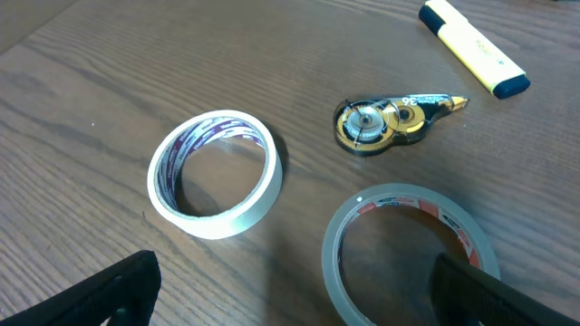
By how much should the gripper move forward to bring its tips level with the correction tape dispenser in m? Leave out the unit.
0.130
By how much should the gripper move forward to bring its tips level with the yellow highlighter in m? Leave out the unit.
0.180
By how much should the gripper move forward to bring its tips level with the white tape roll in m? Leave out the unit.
0.124
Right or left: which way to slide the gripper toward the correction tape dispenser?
right
